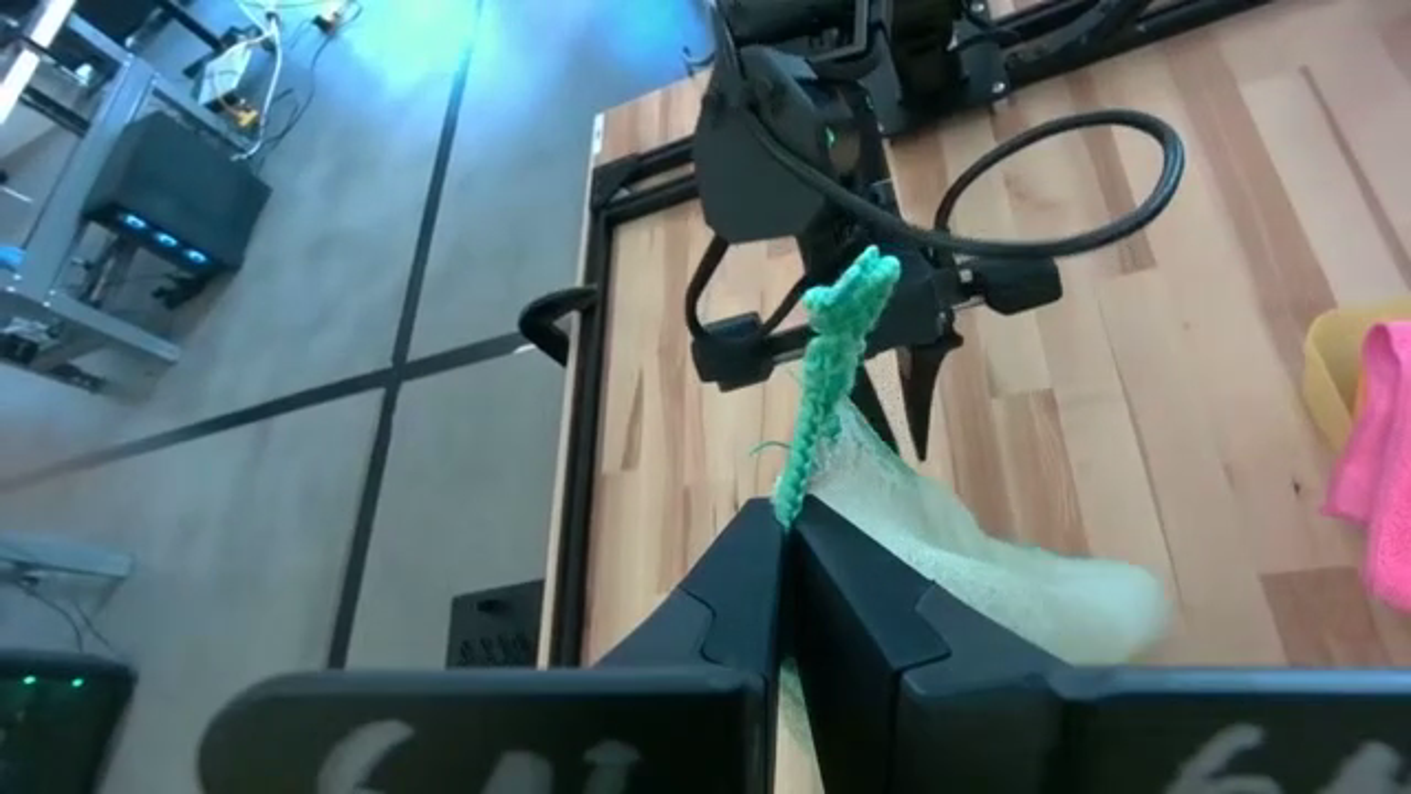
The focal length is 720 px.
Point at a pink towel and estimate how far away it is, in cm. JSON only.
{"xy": [1370, 488], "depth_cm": 35.9}
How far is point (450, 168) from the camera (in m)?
2.591
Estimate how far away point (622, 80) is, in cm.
234.5
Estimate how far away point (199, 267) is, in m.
2.982
